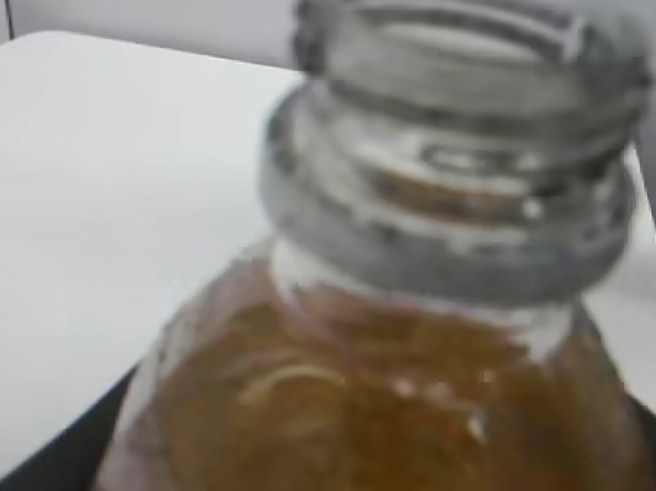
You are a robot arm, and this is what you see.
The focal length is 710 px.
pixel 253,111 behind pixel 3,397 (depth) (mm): 306
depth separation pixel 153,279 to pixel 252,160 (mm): 139
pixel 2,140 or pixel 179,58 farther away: pixel 179,58
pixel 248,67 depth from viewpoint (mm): 733
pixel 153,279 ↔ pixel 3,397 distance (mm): 104
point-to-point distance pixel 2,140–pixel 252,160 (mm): 188
